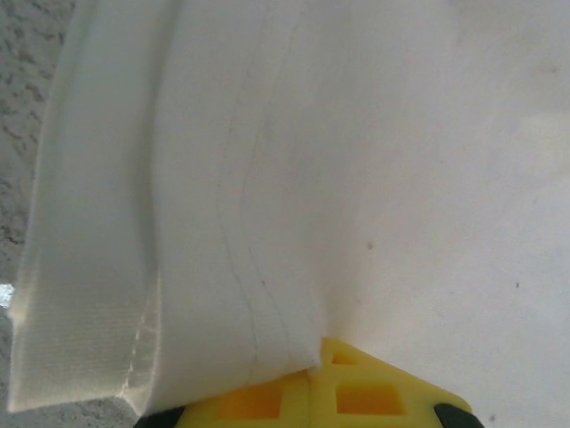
Operator: Please tell me the depth of the point at (x=264, y=253) as seen from the camera.
1. 16 centimetres
2. 9 centimetres
3. 27 centimetres
Robot: 2. 9 centimetres
Operator: Please tell me the depth of the point at (x=412, y=49) as seen from the camera.
1. 10 centimetres
2. 16 centimetres
Robot: 1. 10 centimetres
Operator: Please tell me the depth of the point at (x=455, y=26) as seen from the camera.
1. 48 centimetres
2. 10 centimetres
3. 22 centimetres
4. 105 centimetres
Robot: 2. 10 centimetres
Operator: Please tell me the depth of the point at (x=371, y=399) as seen from the camera.
1. 12 centimetres
2. 21 centimetres
3. 4 centimetres
4. 7 centimetres
Robot: 4. 7 centimetres
Operator: Please tell me the depth of the point at (x=203, y=278) as seen from the camera.
1. 8 centimetres
2. 4 centimetres
3. 2 centimetres
Robot: 1. 8 centimetres
